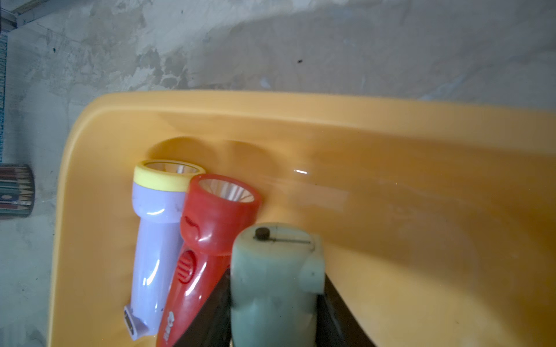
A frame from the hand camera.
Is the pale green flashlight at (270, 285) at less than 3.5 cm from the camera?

no

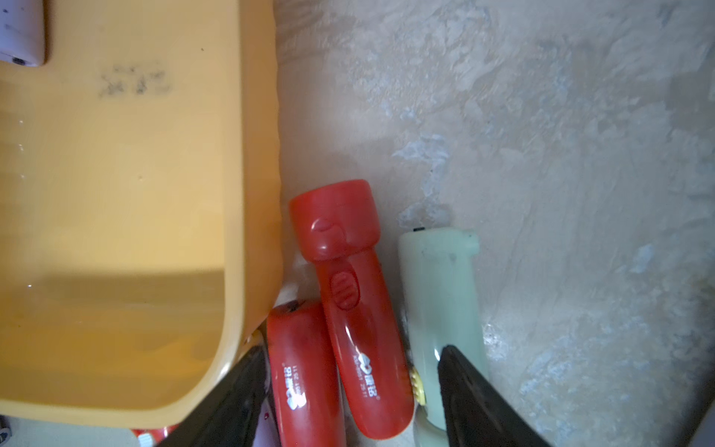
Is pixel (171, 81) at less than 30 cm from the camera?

yes

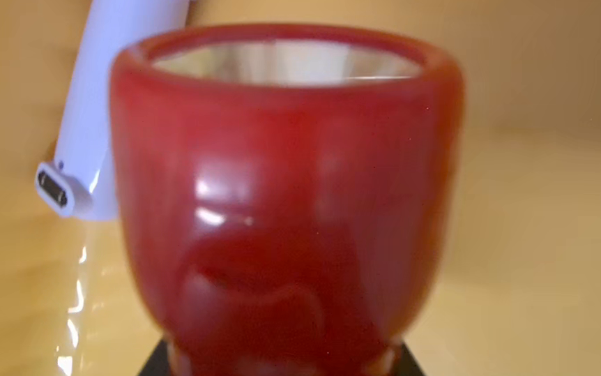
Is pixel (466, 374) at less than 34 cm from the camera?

yes

